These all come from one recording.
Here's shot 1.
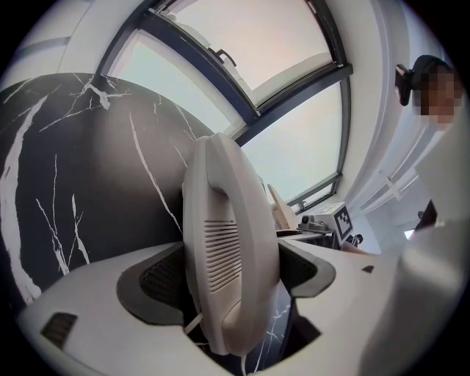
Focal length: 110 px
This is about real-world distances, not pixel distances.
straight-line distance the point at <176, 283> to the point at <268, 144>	989 mm
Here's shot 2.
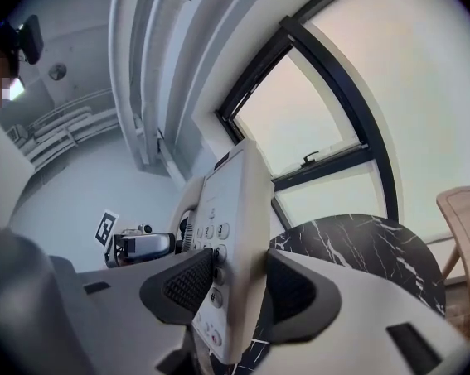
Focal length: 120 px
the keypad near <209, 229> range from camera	113 mm
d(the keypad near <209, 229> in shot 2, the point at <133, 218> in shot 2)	1875 mm
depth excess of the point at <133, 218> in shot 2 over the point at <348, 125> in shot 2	853 mm
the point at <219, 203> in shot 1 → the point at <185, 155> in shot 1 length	134 mm
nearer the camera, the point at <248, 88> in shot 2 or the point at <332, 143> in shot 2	The point at <332, 143> in shot 2
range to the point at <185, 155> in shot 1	186 mm
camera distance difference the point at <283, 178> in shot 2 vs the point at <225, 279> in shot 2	924 mm
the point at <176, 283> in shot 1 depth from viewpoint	80 mm
